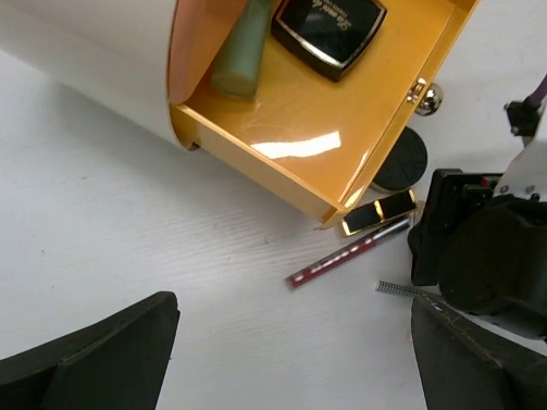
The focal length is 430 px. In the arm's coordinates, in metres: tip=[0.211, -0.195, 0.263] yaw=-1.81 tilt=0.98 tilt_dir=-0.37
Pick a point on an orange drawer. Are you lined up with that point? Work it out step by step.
Orange drawer: at (326, 133)
Spot straight below the gripper: (251, 295)
Offset right in the picture ≈ 0.048 m
Offset up in the picture ≈ 0.119 m
Picture right, in the arm's axes = (cos(yaw), sin(yaw)) = (cos(-1.81), sin(-1.81)) = (-0.237, -0.972)
Picture up, in the arm's axes = (-sin(yaw), cos(yaw)) = (0.972, -0.237)
Move = offset right × picture right + offset up × picture up = 0.048 × (-0.237, -0.972) + 0.119 × (0.972, -0.237) = (0.104, -0.075) m
New position = tip + move = (0.211, -0.195) + (0.104, -0.075) = (0.315, -0.270) m
Distance to move = √(0.104² + (-0.075)²) = 0.128 m
Lined up (within 0.02 m)? 0.128 ≥ 0.02, so no
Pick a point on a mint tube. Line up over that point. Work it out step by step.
Mint tube: at (245, 50)
Spot straight below the gripper: (251, 295)
Offset right in the picture ≈ -0.013 m
Offset up in the picture ≈ 0.162 m
Picture right, in the arm's axes = (cos(yaw), sin(yaw)) = (cos(-1.81), sin(-1.81)) = (-0.237, -0.972)
Picture up, in the arm's axes = (-sin(yaw), cos(yaw)) = (0.972, -0.237)
Move = offset right × picture right + offset up × picture up = -0.013 × (-0.237, -0.972) + 0.162 × (0.972, -0.237) = (0.161, -0.026) m
New position = tip + move = (0.211, -0.195) + (0.161, -0.026) = (0.372, -0.221) m
Distance to move = √(0.161² + (-0.026)²) = 0.163 m
Lined up before the move (within 0.02 m)? 0.163 ≥ 0.02, so no
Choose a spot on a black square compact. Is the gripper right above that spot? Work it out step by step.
Black square compact: at (328, 23)
Spot straight below the gripper: (251, 295)
Offset right in the picture ≈ 0.046 m
Offset up in the picture ≈ 0.193 m
Picture right, in the arm's axes = (cos(yaw), sin(yaw)) = (cos(-1.81), sin(-1.81)) = (-0.237, -0.972)
Picture up, in the arm's axes = (-sin(yaw), cos(yaw)) = (0.972, -0.237)
Move = offset right × picture right + offset up × picture up = 0.046 × (-0.237, -0.972) + 0.193 × (0.972, -0.237) = (0.177, -0.090) m
New position = tip + move = (0.211, -0.195) + (0.177, -0.090) = (0.388, -0.285) m
Distance to move = √(0.177² + (-0.090)²) = 0.199 m
Lined up (within 0.02 m)? 0.199 ≥ 0.02, so no
